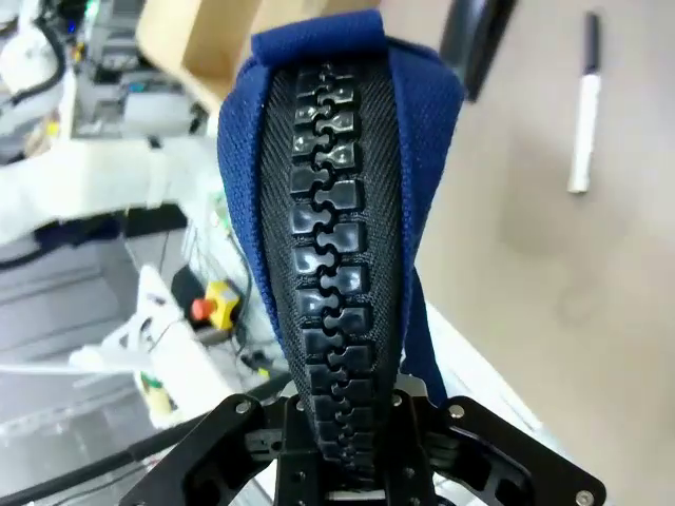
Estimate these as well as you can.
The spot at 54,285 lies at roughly 272 centimeters from the camera.
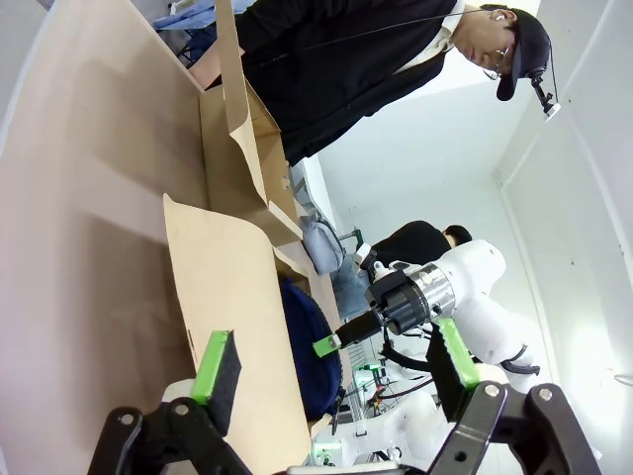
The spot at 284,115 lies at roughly 81 centimeters from the camera.
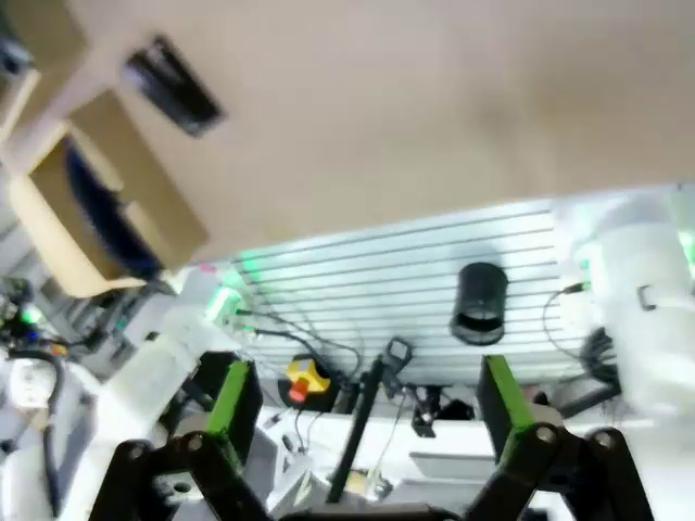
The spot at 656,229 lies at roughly 37 centimeters from the camera.
